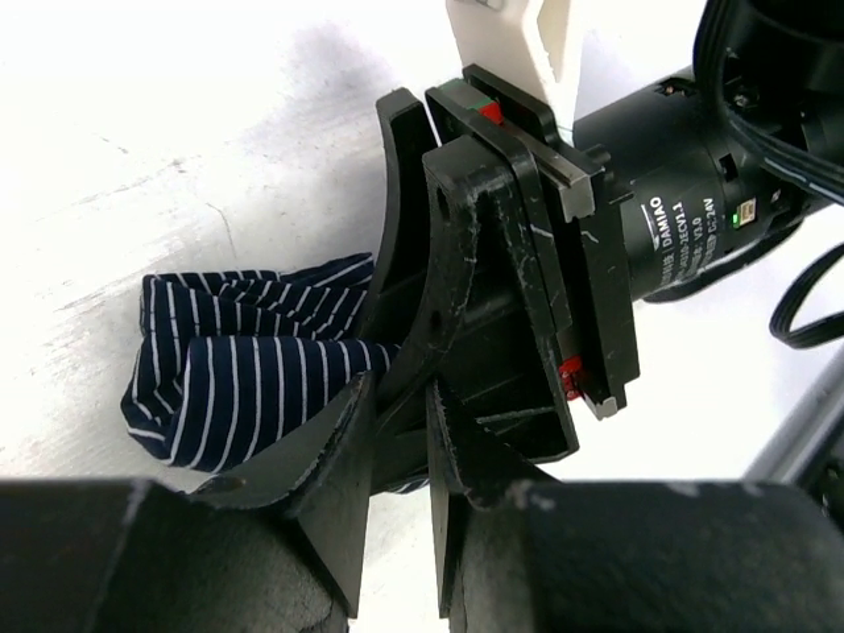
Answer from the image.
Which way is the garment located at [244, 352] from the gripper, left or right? left
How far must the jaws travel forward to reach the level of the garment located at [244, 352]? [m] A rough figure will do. 0.01
